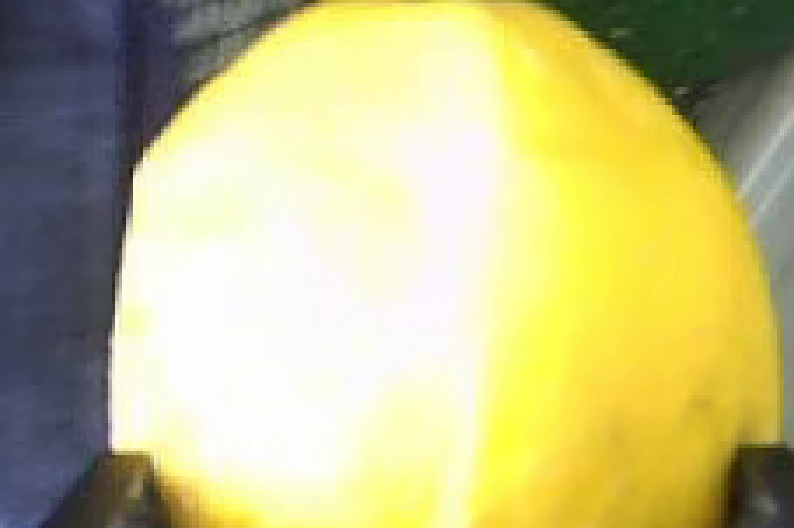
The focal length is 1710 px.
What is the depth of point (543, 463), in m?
0.100
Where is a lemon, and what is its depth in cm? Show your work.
Location: (452, 358)
Endpoints: (159, 470), (729, 470)
Size in pixels = 729 − 159 = 570 px
Real size ≈ 3.6 cm
Distance from the camera = focal length × real size ÷ size in pixels = 1710 × 3.6 ÷ 570 = 10.8 cm
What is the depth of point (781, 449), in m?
0.116
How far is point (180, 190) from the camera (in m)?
0.111
